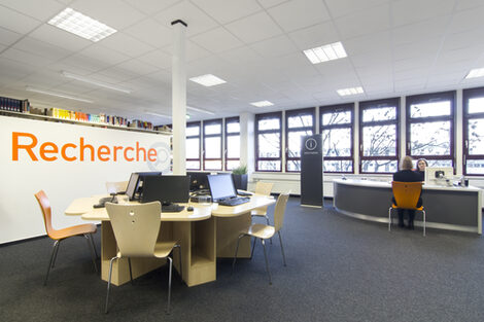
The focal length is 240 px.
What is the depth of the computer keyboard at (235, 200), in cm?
276.9
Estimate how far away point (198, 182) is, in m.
3.490
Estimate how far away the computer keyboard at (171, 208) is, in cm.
243.8
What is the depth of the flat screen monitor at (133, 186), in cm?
305.4
